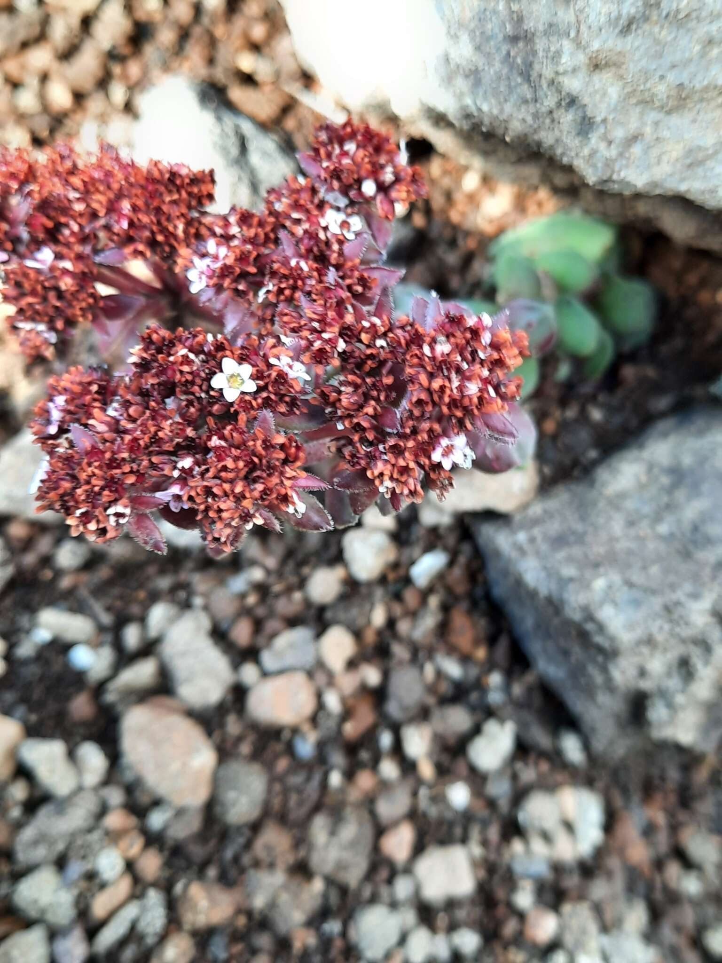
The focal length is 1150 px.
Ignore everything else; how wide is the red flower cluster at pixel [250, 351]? ~10.2 cm
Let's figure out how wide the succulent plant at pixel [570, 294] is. ~4.0 cm
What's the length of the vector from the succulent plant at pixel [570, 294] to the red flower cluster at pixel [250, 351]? ~10.6 cm
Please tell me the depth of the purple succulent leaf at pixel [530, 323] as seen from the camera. ~26.3 cm
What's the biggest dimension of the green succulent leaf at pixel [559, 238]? ~3.2 cm
